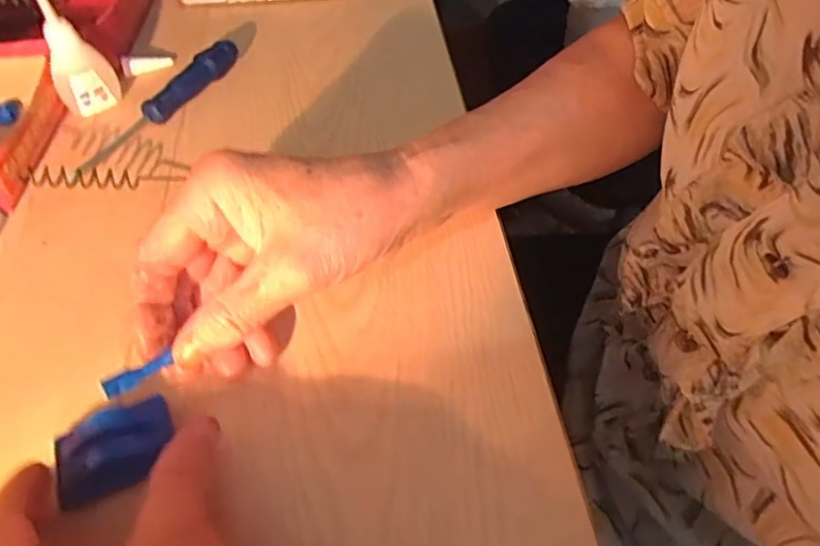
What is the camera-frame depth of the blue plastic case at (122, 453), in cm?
25.3
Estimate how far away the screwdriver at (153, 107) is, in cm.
41.3
